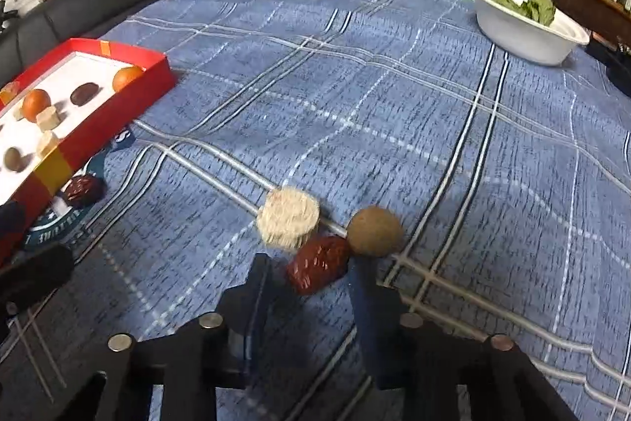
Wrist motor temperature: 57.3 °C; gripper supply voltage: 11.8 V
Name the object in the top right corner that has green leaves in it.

It is a white bowl.

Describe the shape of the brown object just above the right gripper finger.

Round, like a ball.

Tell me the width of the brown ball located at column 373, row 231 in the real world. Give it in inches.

About 1.0 inches

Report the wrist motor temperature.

57.3 °C

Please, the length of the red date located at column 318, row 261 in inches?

About 1.1 inches

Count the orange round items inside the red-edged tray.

There are two orange round items in the tray.

